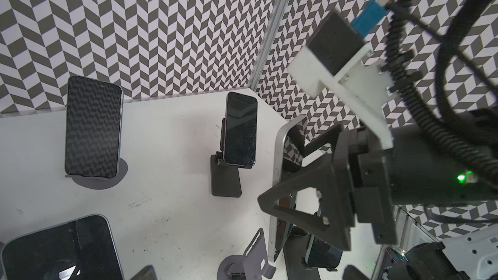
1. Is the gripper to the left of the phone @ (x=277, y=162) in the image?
Yes
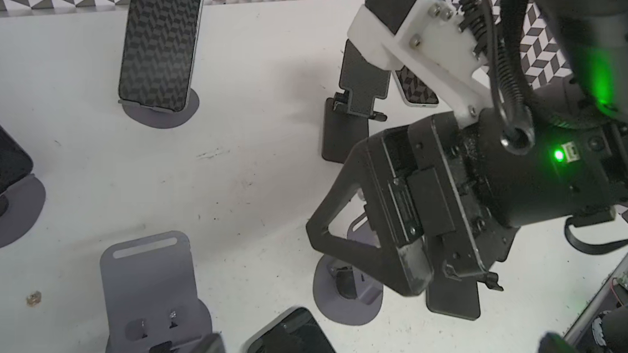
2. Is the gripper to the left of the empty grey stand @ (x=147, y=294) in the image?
No
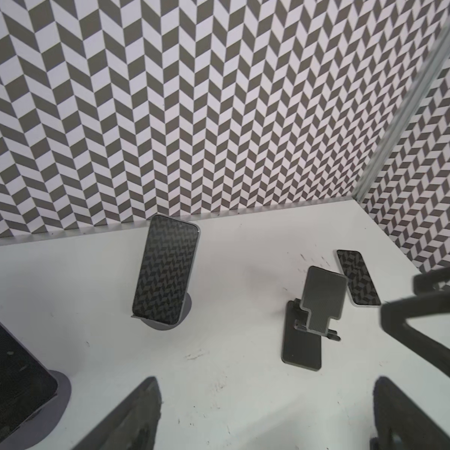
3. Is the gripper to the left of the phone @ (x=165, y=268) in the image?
No
